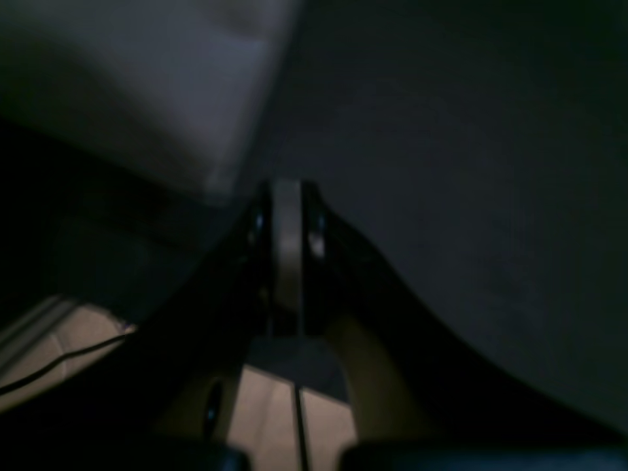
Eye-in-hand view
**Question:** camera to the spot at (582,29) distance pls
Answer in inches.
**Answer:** 6.9 inches

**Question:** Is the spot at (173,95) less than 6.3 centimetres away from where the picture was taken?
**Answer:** no

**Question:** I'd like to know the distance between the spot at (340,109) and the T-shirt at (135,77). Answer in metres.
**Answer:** 0.094 metres

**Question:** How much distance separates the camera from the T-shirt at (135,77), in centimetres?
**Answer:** 15.4 centimetres

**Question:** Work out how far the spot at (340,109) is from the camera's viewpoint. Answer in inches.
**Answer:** 6.7 inches

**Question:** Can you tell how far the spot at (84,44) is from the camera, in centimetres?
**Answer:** 14.7 centimetres

